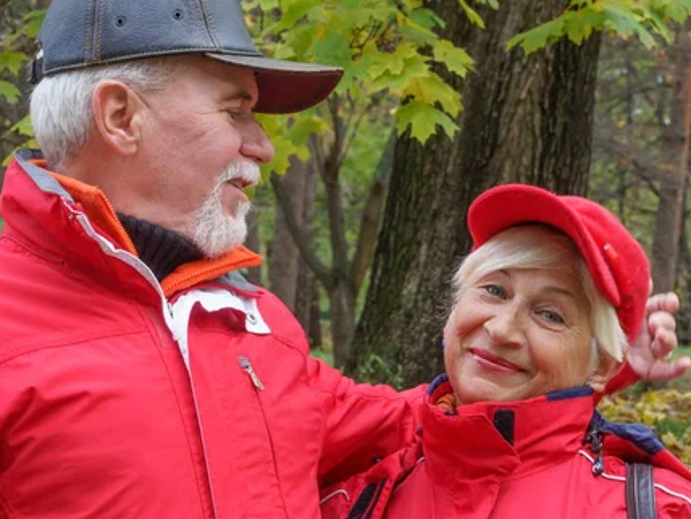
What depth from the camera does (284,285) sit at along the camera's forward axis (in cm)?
1160

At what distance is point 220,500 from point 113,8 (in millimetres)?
1017

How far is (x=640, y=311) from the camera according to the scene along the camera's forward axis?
2.23 metres

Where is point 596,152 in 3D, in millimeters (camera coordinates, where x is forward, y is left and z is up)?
(15763, -3845, 1632)

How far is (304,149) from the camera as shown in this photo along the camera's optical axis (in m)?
4.67

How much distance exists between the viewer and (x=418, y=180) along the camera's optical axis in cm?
515

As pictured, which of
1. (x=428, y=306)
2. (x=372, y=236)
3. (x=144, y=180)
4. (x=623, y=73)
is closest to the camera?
(x=144, y=180)

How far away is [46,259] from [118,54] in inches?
17.8

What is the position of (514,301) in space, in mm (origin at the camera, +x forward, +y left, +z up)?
(2199, -360, -89)

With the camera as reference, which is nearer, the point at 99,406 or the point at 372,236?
the point at 99,406

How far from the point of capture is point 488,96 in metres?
4.90

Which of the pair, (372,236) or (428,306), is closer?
(428,306)

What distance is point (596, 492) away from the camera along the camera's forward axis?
2042mm

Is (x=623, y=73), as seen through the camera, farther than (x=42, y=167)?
Yes

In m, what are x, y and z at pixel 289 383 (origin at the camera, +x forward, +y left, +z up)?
(2.27, 0.12, -0.27)

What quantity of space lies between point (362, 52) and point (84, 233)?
211 centimetres

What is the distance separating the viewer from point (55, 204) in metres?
1.93

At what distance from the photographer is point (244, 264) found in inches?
90.4

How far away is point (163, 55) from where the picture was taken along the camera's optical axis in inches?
85.3

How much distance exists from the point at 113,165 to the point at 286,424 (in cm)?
66

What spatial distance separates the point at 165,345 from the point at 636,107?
20.6m

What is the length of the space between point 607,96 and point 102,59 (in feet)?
50.7

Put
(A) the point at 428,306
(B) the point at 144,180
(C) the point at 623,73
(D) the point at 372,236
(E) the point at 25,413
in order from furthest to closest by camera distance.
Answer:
1. (C) the point at 623,73
2. (D) the point at 372,236
3. (A) the point at 428,306
4. (B) the point at 144,180
5. (E) the point at 25,413
